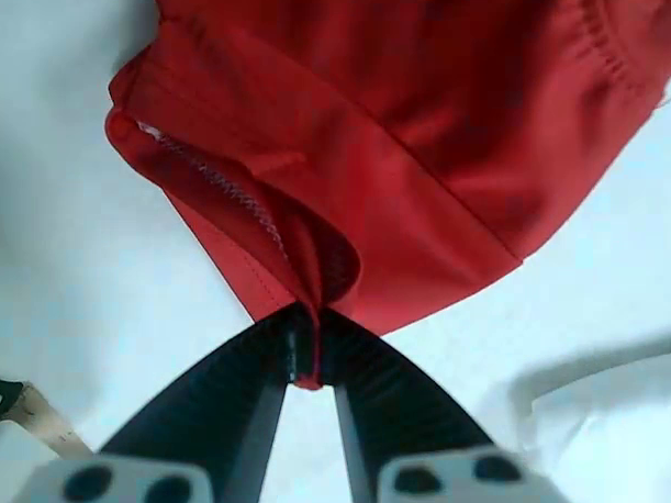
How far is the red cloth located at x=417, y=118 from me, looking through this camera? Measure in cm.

17.0cm, roughly.

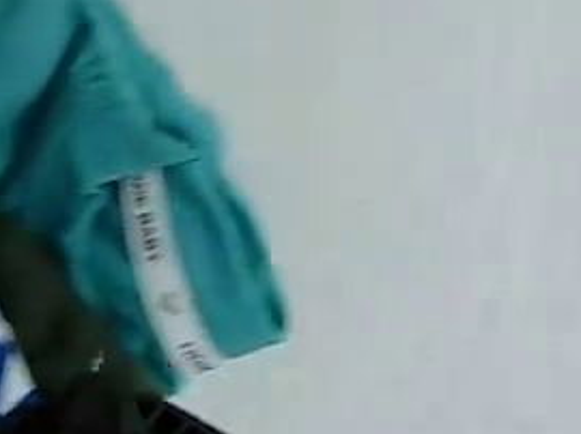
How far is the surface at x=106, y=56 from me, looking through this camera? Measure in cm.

22.7cm, roughly.

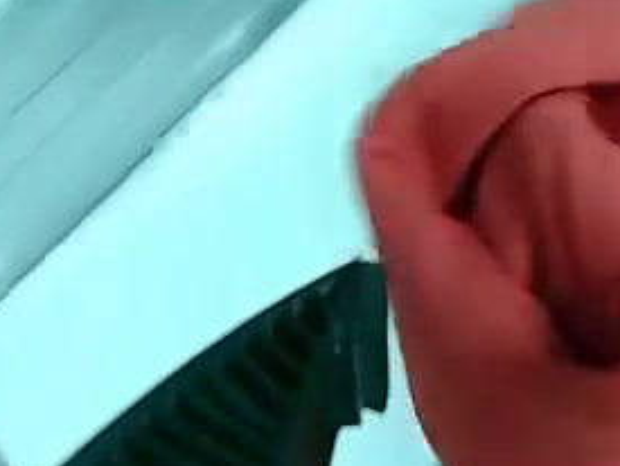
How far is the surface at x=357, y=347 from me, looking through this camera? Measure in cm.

12.4cm, roughly.

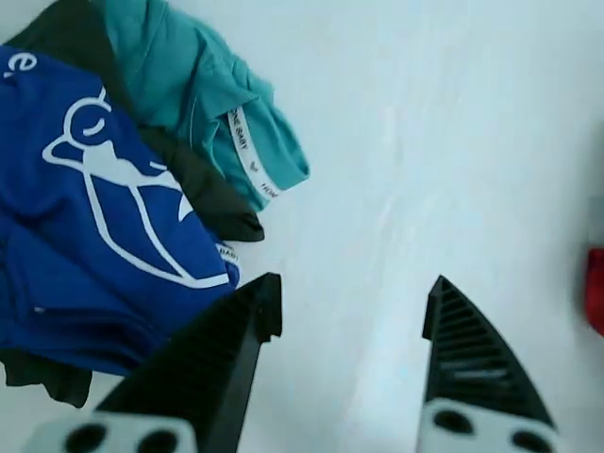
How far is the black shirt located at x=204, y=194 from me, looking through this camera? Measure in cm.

22.0cm, roughly.

